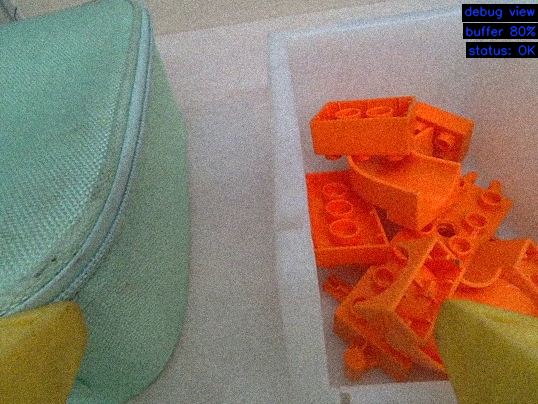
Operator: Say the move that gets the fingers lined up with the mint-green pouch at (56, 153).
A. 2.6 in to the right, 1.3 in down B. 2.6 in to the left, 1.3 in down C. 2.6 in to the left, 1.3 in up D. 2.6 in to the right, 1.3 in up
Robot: C. 2.6 in to the left, 1.3 in up
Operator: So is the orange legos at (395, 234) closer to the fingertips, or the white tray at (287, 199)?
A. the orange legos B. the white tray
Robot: B. the white tray
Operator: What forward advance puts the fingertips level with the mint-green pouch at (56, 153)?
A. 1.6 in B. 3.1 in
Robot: A. 1.6 in
